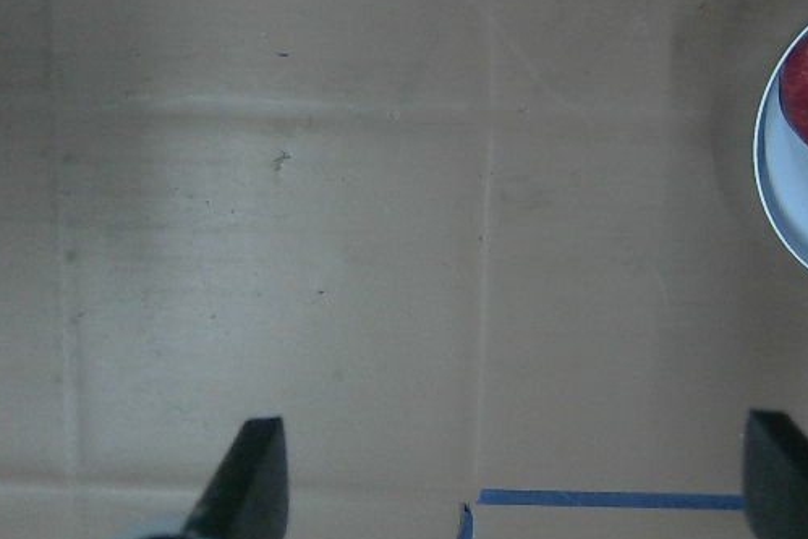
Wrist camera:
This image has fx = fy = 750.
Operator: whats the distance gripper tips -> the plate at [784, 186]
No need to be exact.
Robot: 13 inches
